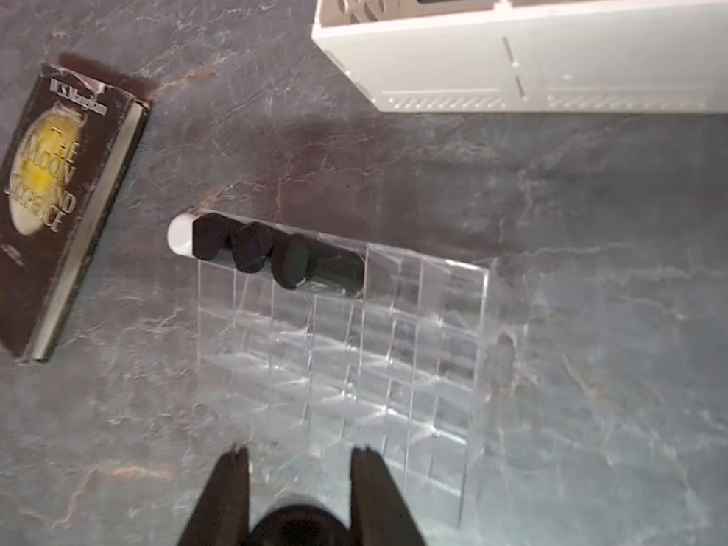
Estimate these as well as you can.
[INFO] depth at pixel column 519, row 205: 26.1 cm.
[INFO] estimated depth of pixel column 405, row 285: 27.9 cm.
[INFO] pixel column 640, row 209 camera distance: 24.2 cm.
